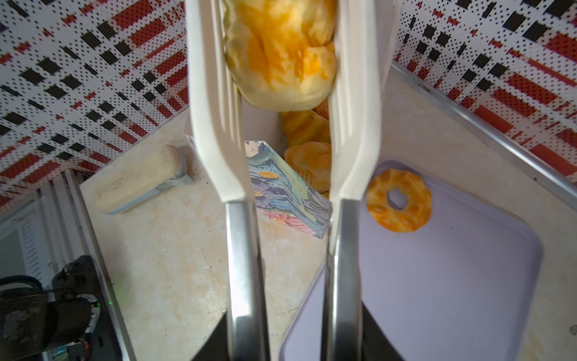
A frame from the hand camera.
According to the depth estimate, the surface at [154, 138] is 47.7 centimeters from the camera.
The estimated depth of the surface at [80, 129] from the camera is 44.2 centimeters.
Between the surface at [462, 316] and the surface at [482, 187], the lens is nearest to the surface at [462, 316].
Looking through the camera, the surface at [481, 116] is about 42.0 centimeters away.
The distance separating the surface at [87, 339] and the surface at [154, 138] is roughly 36.5 centimeters.
